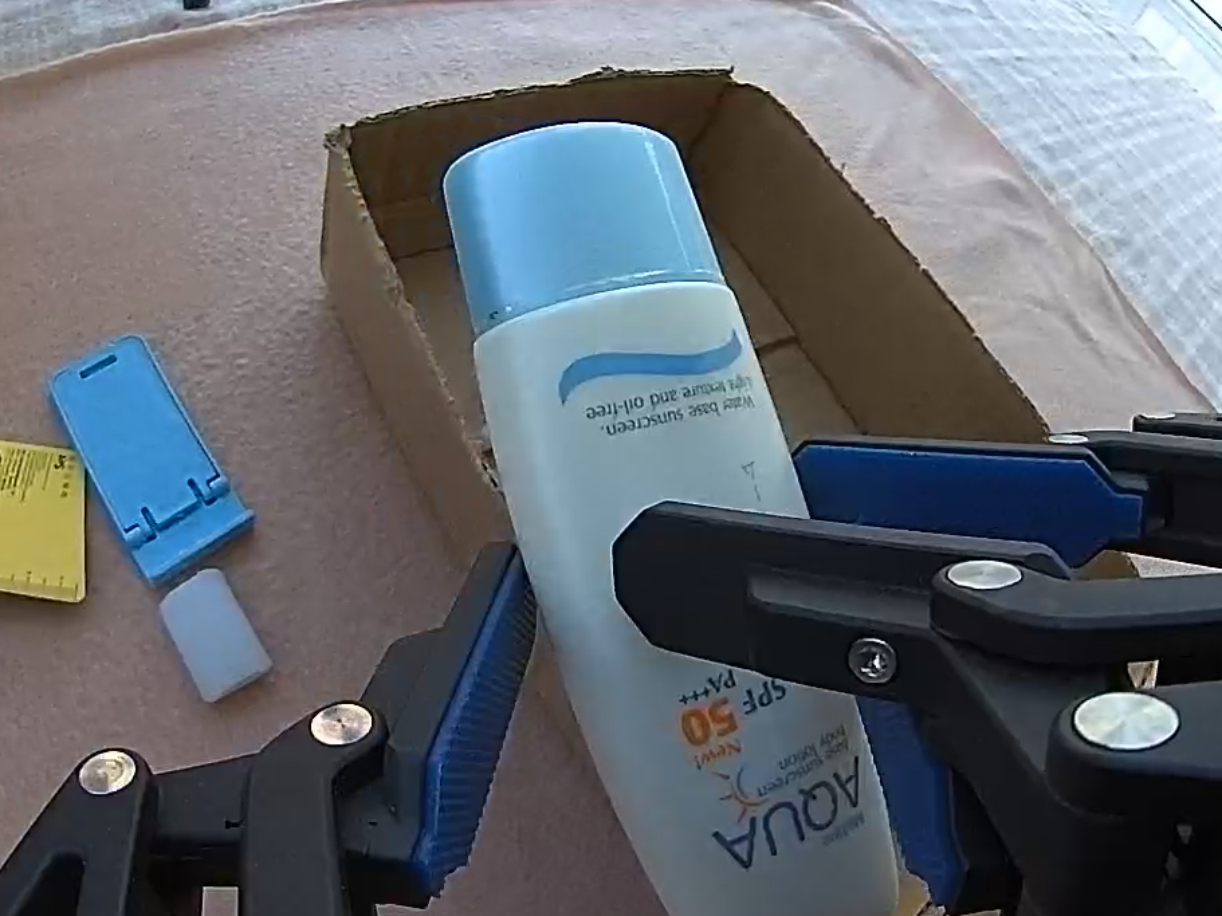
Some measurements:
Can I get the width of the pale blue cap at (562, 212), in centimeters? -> 3.9 centimeters.
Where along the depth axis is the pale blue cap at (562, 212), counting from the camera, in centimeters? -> 11.9 centimeters.
